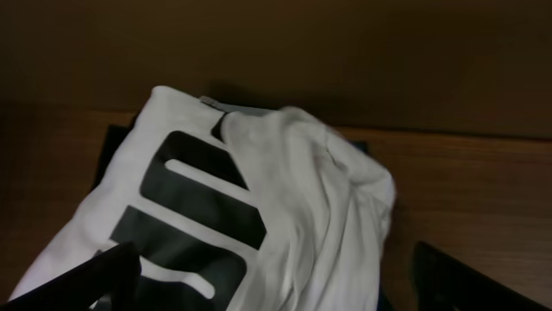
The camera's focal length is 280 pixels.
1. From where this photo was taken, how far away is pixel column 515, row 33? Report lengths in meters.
0.204
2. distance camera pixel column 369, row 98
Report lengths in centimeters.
29.9
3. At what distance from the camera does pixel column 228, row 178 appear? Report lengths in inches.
7.6
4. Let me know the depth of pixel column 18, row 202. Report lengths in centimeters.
33.7
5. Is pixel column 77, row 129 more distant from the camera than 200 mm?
yes
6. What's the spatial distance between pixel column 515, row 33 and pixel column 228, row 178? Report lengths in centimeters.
23.4
